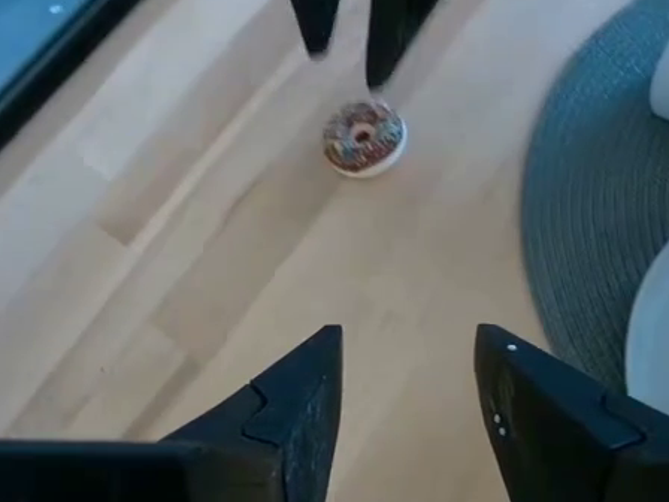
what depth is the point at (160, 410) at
Roughly 9.9 in.
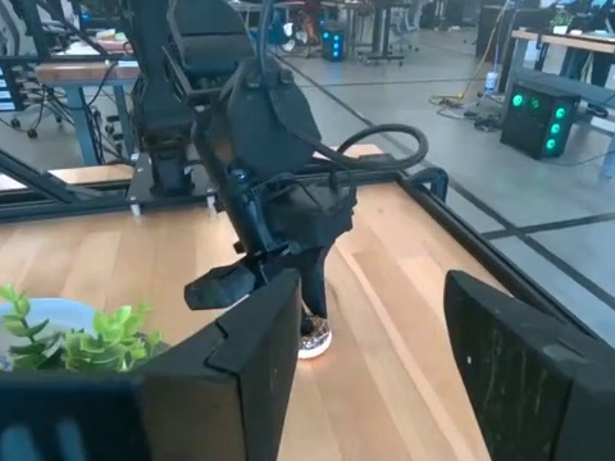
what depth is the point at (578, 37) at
Roughly 119.7 in.
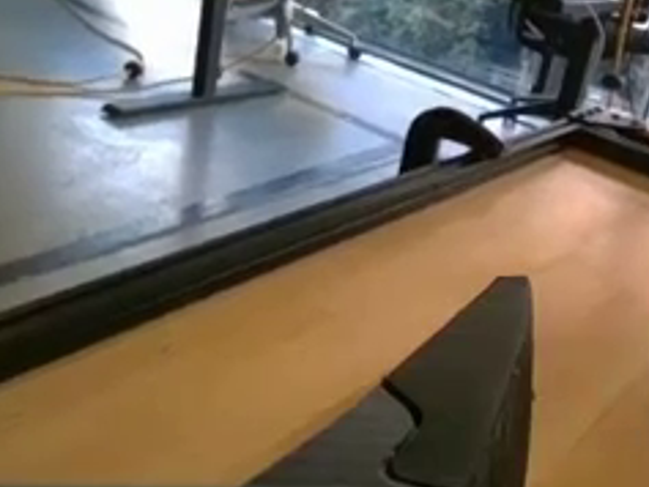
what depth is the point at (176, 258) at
Roughly 18.0 in.
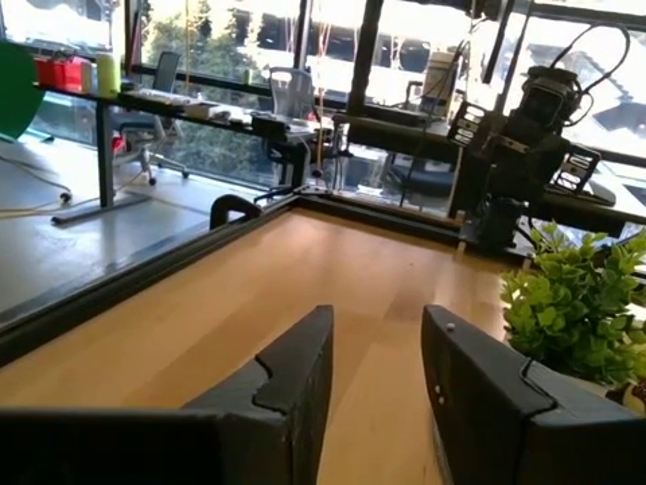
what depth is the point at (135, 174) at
Roughly 139.2 in.
